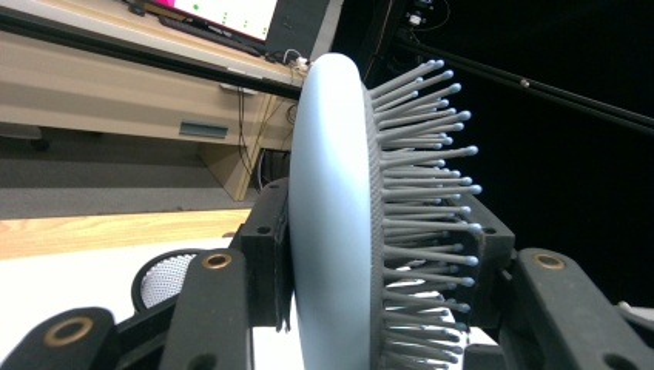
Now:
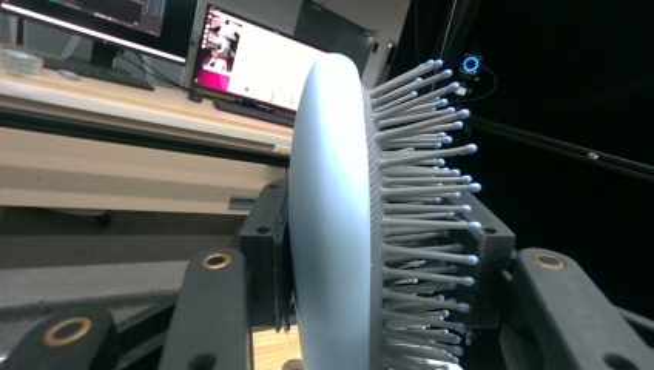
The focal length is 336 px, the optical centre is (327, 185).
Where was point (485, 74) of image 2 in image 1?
[439, 3]
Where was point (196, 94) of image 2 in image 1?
[138, 8]
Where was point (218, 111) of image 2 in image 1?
[163, 27]
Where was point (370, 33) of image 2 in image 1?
out of view
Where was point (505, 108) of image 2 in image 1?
[455, 39]
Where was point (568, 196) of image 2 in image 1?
[502, 123]
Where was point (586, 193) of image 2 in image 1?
[517, 119]
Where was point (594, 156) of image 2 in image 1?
[526, 84]
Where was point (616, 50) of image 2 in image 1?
out of view
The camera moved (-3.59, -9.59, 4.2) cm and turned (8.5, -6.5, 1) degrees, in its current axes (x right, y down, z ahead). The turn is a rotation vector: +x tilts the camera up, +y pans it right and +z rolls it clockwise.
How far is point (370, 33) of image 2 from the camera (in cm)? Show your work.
Same point in image 1: out of view, so can't triangulate
Depth by eye ≈ 464.6 cm
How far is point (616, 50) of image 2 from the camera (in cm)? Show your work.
Same point in image 1: out of view, so can't triangulate
Depth by eye ≈ 98.5 cm
